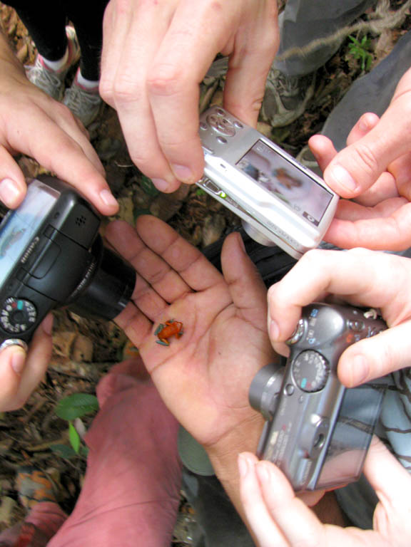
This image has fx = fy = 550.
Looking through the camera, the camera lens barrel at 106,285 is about 0.360 m away.
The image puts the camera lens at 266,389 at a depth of 0.301 m.
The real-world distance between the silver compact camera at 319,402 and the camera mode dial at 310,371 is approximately 0.015 m.
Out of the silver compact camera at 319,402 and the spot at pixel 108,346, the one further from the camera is the spot at pixel 108,346.
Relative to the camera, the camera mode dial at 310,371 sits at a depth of 0.273 m.
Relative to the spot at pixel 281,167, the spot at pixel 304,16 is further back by 0.066 m.
